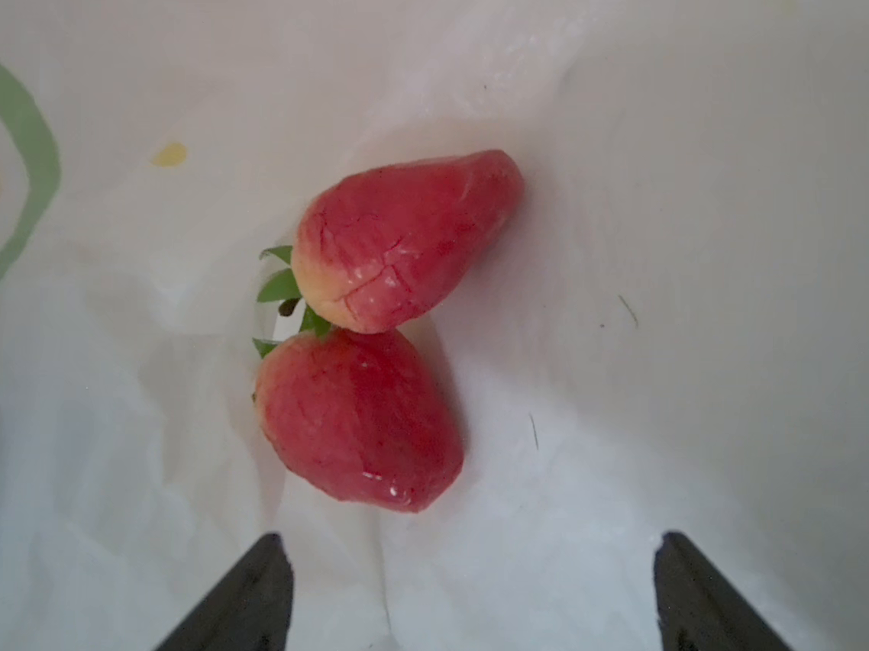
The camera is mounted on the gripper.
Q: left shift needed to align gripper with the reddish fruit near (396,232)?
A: Yes.
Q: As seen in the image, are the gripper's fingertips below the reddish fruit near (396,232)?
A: Yes.
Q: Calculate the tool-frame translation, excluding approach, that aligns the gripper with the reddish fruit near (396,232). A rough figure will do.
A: 2 cm left and 3 cm up.
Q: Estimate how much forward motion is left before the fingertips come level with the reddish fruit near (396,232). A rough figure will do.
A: 6 cm.
